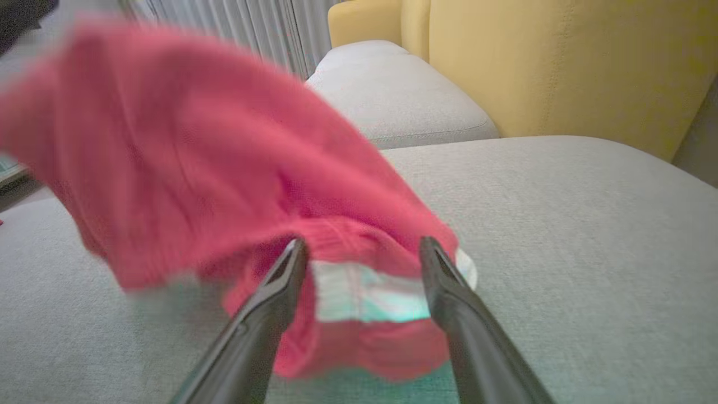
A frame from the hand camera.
garment (x, y): (224,168)
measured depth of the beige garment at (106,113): no beige garment in view
line length the surface at (596,381) to the surface at (597,229): 127 mm
distance camera to the surface at (516,111): 533 mm
